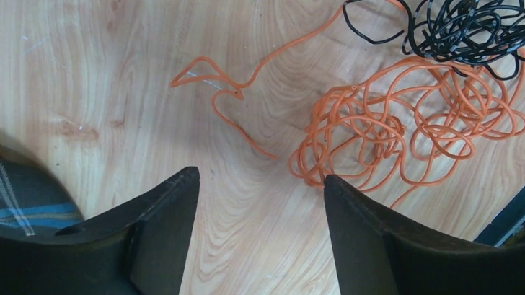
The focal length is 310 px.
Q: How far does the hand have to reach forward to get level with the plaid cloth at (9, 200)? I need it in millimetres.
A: 14
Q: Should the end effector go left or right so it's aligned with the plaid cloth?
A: left
